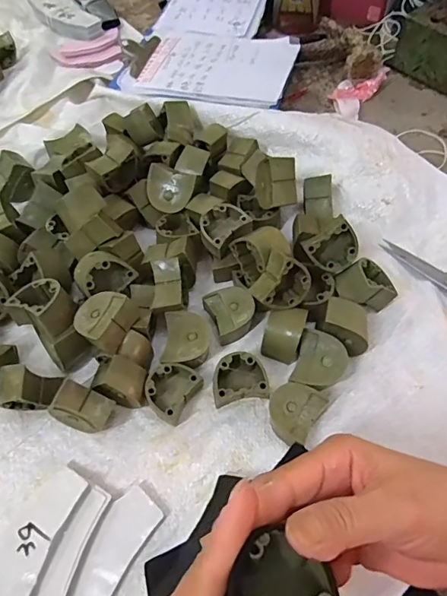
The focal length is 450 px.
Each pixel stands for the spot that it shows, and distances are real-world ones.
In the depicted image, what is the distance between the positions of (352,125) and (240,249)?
212mm

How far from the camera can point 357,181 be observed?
1.594 feet

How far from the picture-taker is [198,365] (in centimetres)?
39.5

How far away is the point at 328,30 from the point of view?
0.65 m

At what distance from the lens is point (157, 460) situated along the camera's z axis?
372 millimetres

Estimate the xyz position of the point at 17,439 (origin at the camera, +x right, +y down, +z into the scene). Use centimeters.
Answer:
(-17.4, 12.0, 38.3)

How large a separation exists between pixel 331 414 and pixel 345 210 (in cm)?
22.4

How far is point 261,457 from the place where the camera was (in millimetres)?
371

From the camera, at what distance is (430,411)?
0.38 m

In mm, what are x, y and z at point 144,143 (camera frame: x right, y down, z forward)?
(-90, -176, 515)

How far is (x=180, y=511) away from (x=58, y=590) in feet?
0.32

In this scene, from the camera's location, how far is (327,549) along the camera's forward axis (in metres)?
0.20

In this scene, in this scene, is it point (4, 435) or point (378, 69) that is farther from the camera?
point (378, 69)

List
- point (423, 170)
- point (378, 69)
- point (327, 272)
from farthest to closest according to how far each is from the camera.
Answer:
point (378, 69) → point (423, 170) → point (327, 272)

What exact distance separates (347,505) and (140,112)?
1.457ft

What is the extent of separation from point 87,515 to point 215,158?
36.4 cm

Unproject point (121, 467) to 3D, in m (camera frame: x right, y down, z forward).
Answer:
(-0.084, 0.139, 0.370)

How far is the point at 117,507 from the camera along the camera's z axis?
34.7 centimetres

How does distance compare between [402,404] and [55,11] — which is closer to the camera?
[402,404]

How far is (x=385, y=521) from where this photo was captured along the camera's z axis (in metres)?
0.21

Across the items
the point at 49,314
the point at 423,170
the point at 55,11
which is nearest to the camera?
the point at 49,314

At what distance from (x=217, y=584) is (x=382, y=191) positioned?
1.325 ft

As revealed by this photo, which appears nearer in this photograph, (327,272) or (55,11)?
(327,272)
